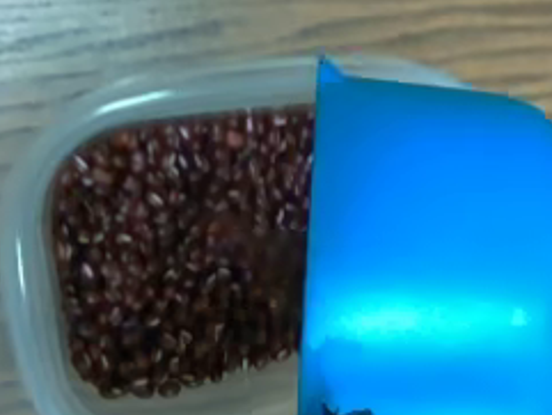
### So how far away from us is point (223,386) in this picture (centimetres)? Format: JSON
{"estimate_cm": 30.0}

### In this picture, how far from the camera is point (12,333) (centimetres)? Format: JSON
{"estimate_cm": 20.8}

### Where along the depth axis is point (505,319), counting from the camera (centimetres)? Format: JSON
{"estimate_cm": 10.0}

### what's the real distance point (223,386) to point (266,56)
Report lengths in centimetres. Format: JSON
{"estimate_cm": 13.2}

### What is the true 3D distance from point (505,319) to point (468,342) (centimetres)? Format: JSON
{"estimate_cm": 0.6}

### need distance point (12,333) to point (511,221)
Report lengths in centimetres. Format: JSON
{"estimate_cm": 15.2}

